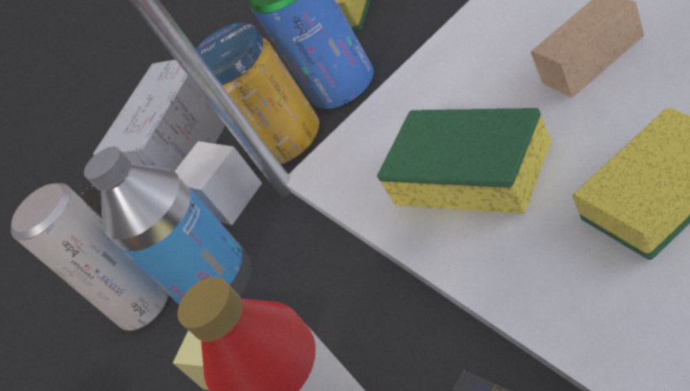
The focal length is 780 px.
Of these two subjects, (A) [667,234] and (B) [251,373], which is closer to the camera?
(B) [251,373]

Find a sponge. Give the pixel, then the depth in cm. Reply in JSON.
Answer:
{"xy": [647, 186], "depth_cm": 46.7}

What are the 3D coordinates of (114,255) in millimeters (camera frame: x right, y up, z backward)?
(-177, -46, -601)

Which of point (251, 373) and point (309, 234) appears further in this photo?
point (309, 234)

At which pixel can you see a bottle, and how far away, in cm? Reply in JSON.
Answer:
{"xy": [259, 347], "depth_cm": 39.5}

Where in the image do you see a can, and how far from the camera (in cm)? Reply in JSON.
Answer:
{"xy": [87, 256], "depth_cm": 58.3}

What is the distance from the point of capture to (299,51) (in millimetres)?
672

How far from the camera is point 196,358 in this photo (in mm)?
537

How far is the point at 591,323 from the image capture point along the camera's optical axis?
0.45 meters

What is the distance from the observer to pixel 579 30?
573 millimetres

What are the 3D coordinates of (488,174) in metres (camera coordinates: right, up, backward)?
(0.095, 0.014, -0.519)

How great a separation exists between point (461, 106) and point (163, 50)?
1.557 ft

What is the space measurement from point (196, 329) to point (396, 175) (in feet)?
0.73

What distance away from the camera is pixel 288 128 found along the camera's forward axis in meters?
0.67

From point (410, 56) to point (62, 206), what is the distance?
13.30 inches

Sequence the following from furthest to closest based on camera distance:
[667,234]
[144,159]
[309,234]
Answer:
[144,159]
[309,234]
[667,234]

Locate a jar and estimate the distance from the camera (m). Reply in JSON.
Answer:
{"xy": [261, 88], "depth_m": 0.644}

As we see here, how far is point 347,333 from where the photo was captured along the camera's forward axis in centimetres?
54.4

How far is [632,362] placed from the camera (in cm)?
42.8

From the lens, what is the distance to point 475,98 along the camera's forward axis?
628mm

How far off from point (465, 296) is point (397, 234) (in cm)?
8.3
